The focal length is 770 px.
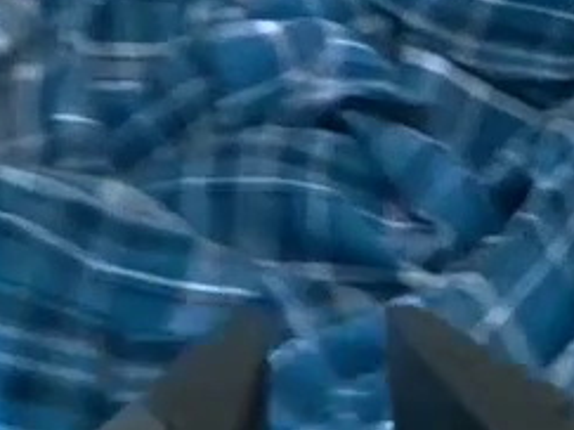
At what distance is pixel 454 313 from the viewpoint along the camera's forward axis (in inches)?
8.50

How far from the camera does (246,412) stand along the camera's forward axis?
0.075m

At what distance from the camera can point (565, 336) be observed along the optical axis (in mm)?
221

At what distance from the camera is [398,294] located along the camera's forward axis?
24.1 centimetres
